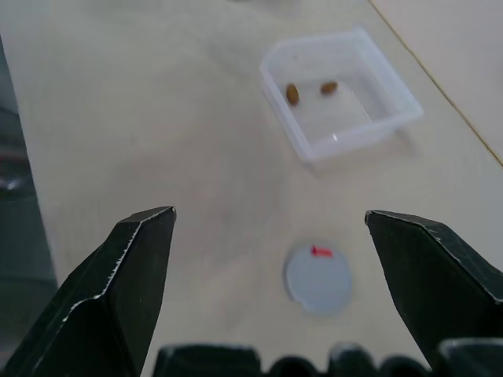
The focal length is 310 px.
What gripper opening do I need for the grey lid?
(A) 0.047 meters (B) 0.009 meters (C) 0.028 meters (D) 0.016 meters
(A)

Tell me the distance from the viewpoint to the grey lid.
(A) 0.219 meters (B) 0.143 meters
(A)

